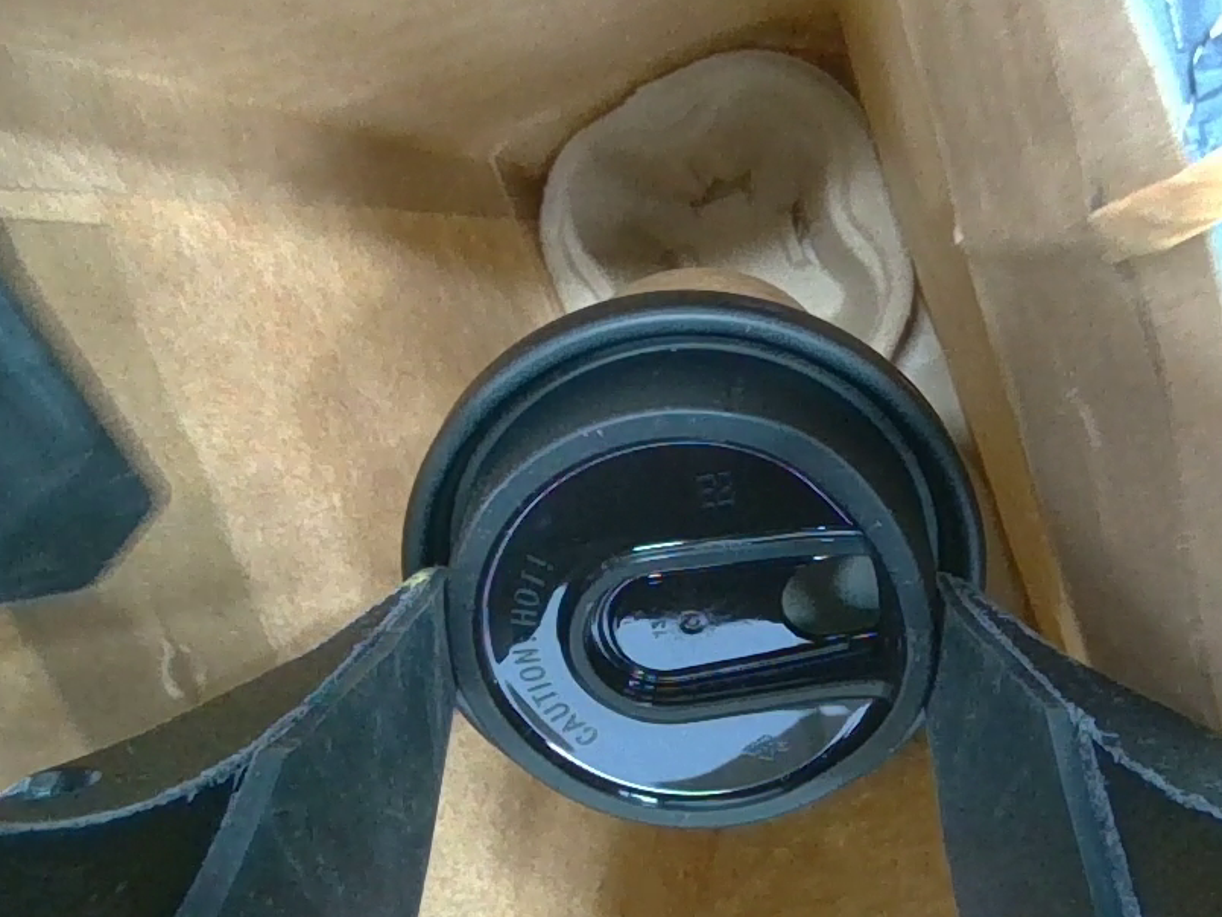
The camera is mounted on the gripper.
[request] How wide does the takeout coffee @ (696,531) measure? Answer in cm.
[reply] The real-world width of the takeout coffee @ (696,531) is close to 7.6 centimeters.
[request] camera to the takeout coffee @ (696,531) distance pls
Answer in cm.
[reply] The takeout coffee @ (696,531) has a depth from the camera of 13.2 centimeters.
